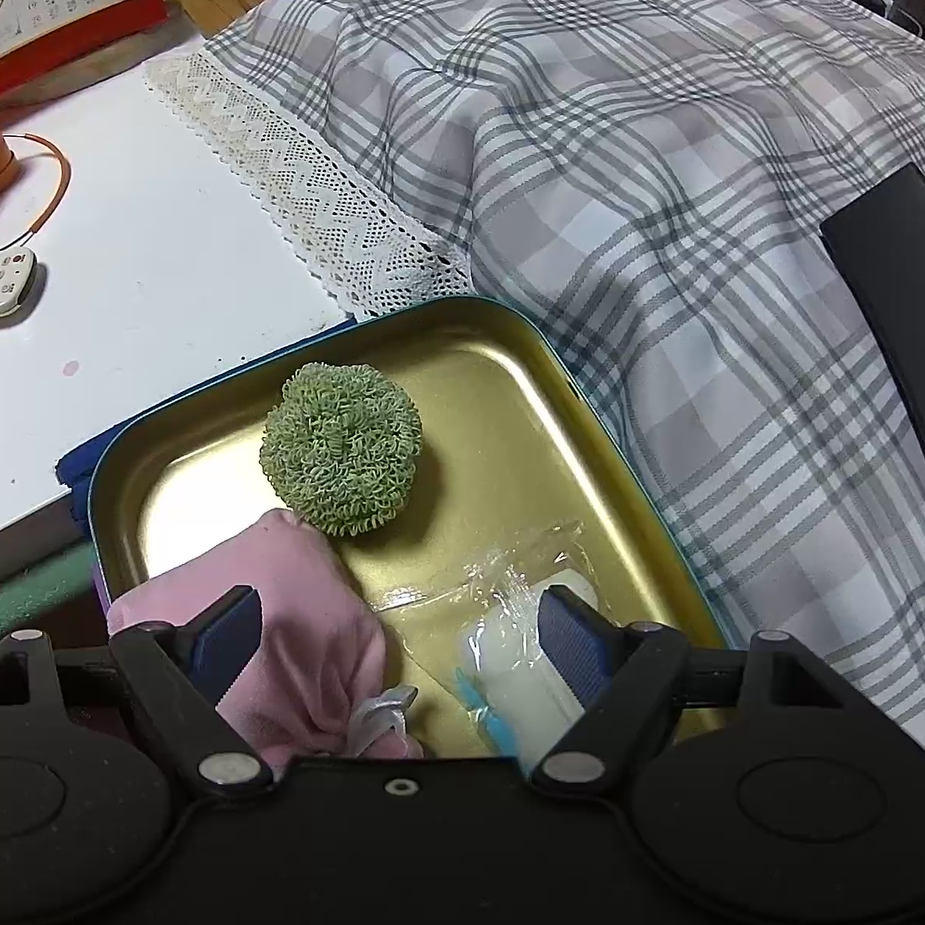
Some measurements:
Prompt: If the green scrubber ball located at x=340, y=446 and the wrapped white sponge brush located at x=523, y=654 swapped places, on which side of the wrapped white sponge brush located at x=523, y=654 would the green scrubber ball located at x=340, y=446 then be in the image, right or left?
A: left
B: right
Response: B

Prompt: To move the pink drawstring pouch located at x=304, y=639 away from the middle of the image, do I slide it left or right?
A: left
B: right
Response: A

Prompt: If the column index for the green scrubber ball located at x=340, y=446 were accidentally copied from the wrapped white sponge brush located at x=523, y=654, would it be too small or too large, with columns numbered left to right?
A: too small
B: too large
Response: B

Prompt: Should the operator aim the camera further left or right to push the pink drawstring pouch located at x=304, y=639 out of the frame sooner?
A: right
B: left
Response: A

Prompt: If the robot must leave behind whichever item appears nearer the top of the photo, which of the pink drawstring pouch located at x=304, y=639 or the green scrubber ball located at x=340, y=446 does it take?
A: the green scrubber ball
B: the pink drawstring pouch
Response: B

